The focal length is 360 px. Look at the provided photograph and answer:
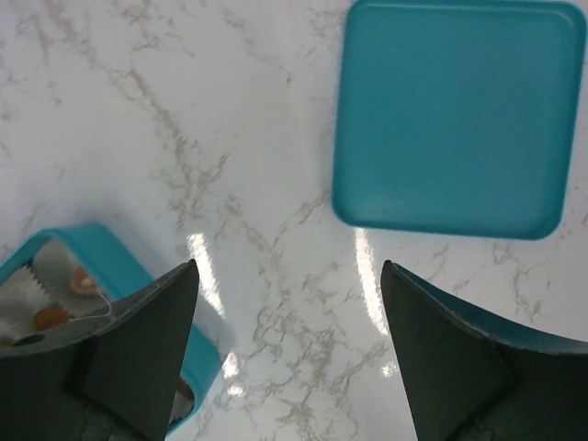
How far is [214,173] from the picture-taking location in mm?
311

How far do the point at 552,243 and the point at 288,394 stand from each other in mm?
262

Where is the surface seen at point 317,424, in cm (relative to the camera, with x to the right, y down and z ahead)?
(2.3, 18.4, 32.3)

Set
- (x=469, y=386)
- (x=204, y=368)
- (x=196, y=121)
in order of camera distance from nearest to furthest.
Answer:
1. (x=469, y=386)
2. (x=204, y=368)
3. (x=196, y=121)

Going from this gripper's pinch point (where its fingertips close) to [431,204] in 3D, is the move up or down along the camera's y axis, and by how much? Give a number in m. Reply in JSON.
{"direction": "up", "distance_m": 0.035}

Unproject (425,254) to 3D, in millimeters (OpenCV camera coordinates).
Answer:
(113, 28, 304)

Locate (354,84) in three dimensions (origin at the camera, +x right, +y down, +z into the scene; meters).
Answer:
(0.051, -0.113, 0.296)

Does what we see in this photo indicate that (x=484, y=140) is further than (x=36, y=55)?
No

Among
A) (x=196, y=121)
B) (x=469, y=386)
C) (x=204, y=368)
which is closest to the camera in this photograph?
(x=469, y=386)

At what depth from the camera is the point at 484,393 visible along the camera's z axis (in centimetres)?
6.8

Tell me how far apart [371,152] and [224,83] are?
13.8 cm

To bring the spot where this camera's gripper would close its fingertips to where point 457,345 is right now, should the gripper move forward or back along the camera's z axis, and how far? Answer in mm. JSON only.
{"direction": "back", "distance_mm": 70}

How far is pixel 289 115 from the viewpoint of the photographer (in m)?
0.303

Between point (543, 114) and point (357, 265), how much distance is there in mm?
194

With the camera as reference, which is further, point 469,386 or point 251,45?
point 251,45

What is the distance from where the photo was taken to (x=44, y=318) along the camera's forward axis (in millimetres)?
311

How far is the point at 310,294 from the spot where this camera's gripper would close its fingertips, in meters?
0.171

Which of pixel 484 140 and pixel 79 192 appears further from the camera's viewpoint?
pixel 79 192

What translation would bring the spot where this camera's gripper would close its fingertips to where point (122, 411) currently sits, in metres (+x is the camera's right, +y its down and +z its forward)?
(-0.038, 0.024, -0.066)

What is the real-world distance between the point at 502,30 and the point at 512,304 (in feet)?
0.741

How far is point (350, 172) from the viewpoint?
0.302 m

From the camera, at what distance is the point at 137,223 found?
0.319 metres

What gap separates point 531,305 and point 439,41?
0.233m

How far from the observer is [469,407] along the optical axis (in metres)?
0.075

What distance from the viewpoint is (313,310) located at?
31.4 centimetres

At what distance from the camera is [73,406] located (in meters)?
0.065

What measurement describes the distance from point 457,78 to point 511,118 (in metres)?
0.054
